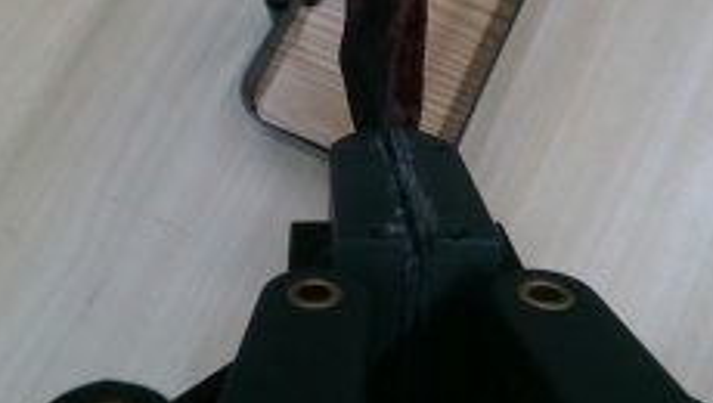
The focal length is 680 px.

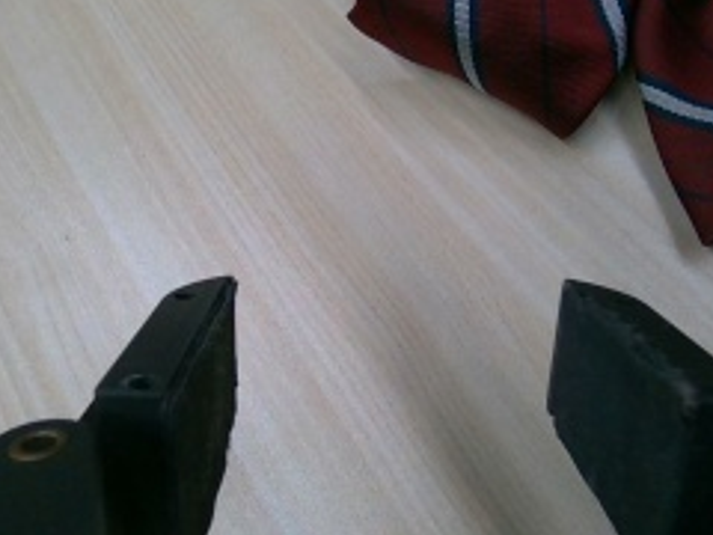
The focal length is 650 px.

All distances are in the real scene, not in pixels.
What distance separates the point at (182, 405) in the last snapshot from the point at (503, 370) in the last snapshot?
0.102m.
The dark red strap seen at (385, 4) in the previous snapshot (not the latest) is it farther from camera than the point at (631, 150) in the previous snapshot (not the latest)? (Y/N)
N.
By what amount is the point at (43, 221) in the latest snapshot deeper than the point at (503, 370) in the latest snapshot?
0.036m.
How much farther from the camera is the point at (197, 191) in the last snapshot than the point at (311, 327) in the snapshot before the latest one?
0.117m.
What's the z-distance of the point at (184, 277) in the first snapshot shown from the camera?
0.311m.
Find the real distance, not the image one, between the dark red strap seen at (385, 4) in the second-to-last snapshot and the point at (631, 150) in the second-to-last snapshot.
0.221m.
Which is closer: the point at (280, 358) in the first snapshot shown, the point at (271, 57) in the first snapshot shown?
The point at (280, 358) in the first snapshot shown.
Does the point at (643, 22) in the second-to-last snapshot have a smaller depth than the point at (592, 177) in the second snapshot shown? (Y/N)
N.
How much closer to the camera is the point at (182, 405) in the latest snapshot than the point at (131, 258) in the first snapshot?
0.239m.
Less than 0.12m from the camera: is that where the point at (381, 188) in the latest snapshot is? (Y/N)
N.
